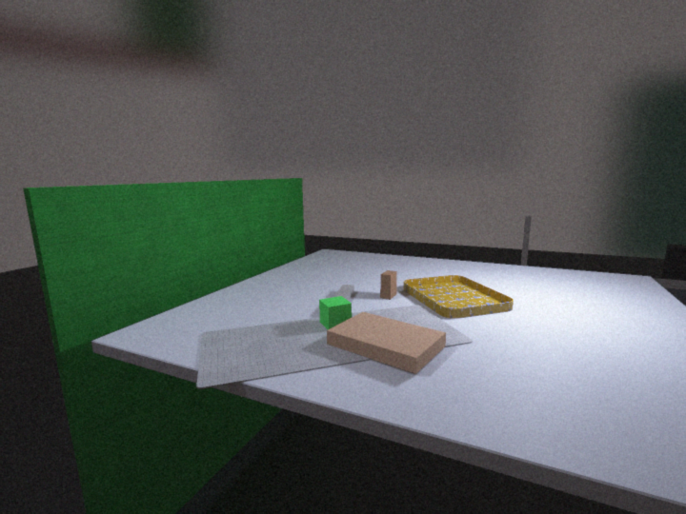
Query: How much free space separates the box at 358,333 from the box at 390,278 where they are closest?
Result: 17.9 cm
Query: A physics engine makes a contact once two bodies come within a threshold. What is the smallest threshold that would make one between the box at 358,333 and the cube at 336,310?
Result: 1.0 cm
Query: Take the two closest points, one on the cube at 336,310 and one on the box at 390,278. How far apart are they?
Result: 17.2 cm
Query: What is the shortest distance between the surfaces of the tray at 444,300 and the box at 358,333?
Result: 14.3 cm
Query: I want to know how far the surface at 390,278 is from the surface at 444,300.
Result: 14.6 cm
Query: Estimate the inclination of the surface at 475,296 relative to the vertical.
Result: 90°
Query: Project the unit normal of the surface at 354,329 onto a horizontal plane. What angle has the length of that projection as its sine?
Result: 0°
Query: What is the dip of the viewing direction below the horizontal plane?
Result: 13°
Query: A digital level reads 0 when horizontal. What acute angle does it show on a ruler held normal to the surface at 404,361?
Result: 0°
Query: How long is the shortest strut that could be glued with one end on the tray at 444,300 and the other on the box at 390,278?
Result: 3.4 cm
